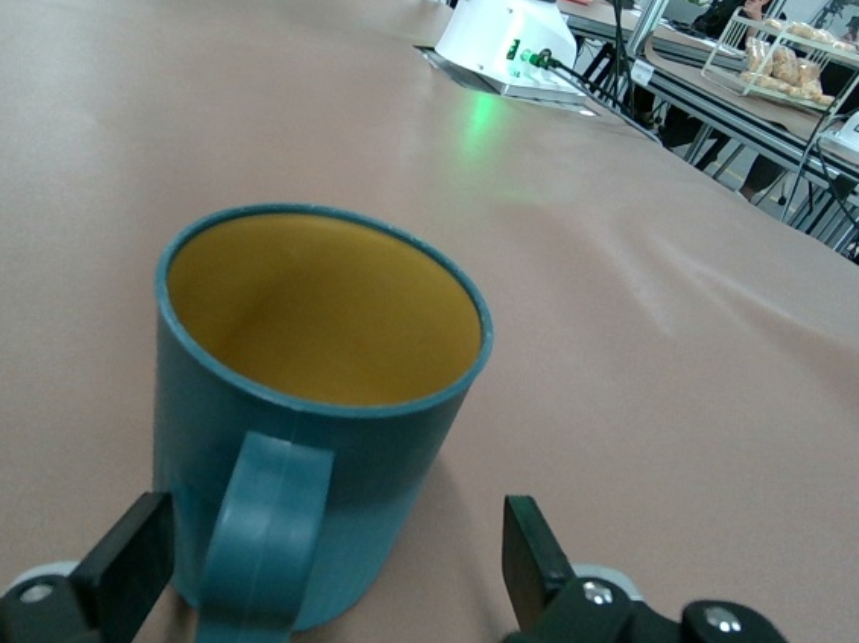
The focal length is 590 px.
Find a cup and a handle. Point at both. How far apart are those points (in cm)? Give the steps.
Cup: at (323, 342), depth ≈ 18.8 cm
Handle: at (272, 509), depth ≈ 10.5 cm
Gap in the image plane ≈ 2.2 cm
Depth gap = 18.8 - 10.5 = 8.3 cm
Straight-line distance = sqrt(gap in the image plane^2 + depth gap^2) = sqrt(2.2^2 + 8.3^2) = 8.6 cm
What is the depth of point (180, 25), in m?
0.670
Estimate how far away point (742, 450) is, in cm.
28.3
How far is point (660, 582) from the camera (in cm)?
20.9
